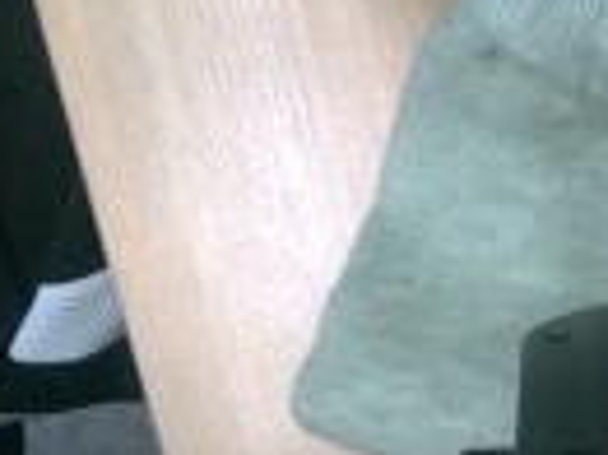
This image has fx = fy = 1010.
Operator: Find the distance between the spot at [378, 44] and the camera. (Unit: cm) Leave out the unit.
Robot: 21.3
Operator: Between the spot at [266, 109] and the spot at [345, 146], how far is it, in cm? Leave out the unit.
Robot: 1.8
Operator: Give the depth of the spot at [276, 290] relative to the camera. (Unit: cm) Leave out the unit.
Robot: 22.2
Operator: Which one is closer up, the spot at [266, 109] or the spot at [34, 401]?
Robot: spot at [266, 109]
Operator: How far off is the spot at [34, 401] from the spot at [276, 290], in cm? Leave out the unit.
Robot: 14.6
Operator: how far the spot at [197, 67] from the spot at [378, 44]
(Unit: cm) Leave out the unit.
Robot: 3.8
